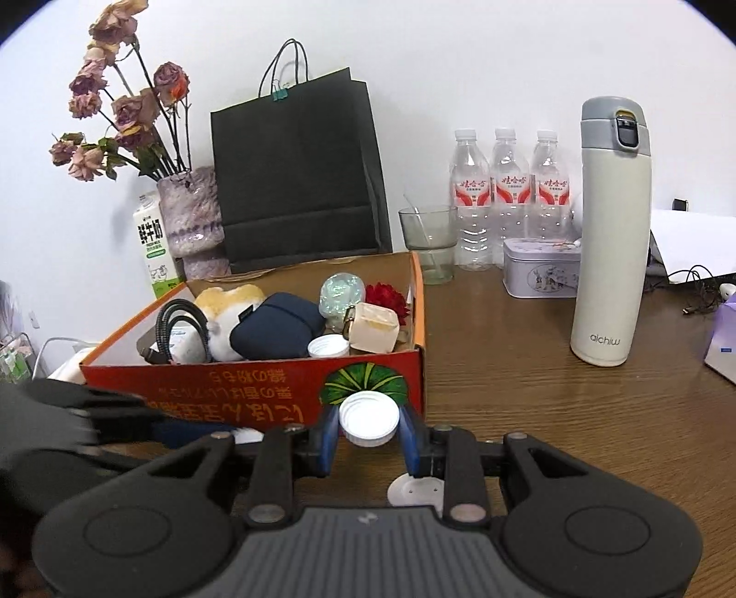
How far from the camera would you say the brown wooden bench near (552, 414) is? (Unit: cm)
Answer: It's 22.4 centimeters away.
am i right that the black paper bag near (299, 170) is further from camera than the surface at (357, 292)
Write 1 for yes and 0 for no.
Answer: 1
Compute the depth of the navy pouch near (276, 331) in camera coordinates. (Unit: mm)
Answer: Maybe 307 millimeters.
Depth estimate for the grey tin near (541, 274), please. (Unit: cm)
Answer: I'd say 38.7 centimeters.
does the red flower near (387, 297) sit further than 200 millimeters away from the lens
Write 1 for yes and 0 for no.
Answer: 1
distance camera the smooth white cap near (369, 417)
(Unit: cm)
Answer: Somewhere near 13.1 centimeters.
